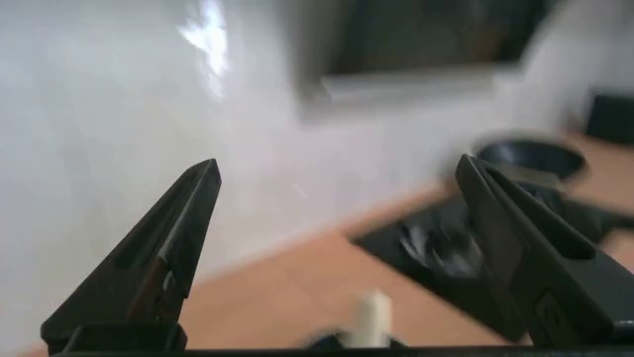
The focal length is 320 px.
Estimate how far from the lens the spot at pixel [272, 184] is. Use inches. Number only.
28.7
Say the depth of the spot at pixel [158, 56]. Use inches. Number only.
20.4
What depth does the camera see the spot at pixel [598, 109] at, in inches? Number only.
61.0
The spot at pixel [587, 184] is how far from the camera, in inches? Number only.
43.4
